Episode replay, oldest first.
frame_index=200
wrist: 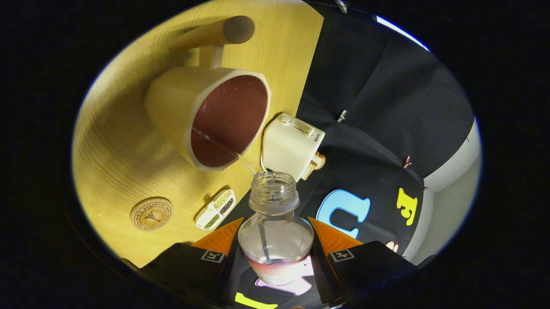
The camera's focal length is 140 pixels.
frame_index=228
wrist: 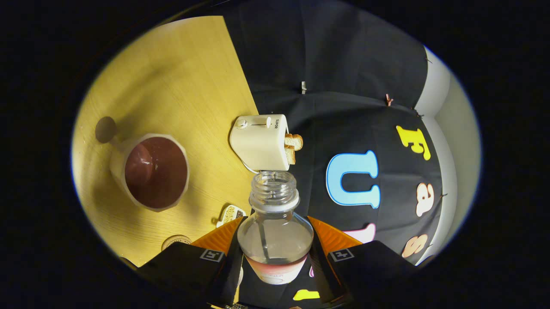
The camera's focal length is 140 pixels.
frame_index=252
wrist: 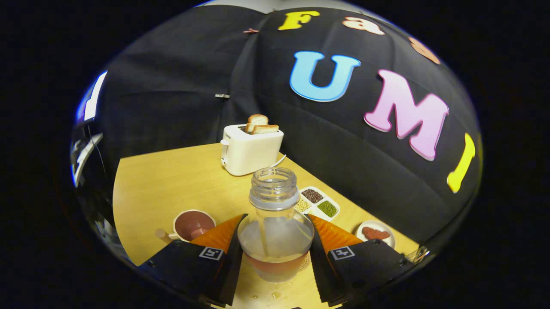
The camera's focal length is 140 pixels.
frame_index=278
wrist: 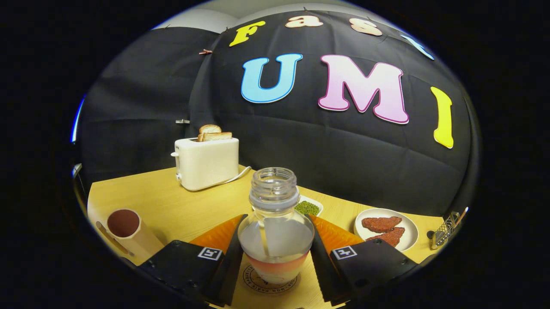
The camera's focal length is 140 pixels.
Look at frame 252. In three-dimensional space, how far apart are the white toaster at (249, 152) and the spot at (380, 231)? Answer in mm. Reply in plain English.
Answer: A string stretched from the white toaster at (249, 152) to the spot at (380, 231) would measure 541 millimetres.
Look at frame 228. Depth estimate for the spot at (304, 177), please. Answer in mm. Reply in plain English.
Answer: From where the picture was taken, the spot at (304, 177) is about 648 millimetres away.
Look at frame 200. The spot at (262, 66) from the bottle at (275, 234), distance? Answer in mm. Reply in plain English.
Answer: Measured in 3D, the distance from the spot at (262, 66) to the bottle at (275, 234) is 296 millimetres.
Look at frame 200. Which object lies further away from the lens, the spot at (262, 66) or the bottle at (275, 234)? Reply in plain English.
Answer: Of the spot at (262, 66) and the bottle at (275, 234), the camera is farther from the spot at (262, 66).
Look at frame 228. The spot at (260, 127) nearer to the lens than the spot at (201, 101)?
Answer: No
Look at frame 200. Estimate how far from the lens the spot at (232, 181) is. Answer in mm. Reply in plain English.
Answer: In camera coordinates, the spot at (232, 181) has a depth of 393 millimetres.
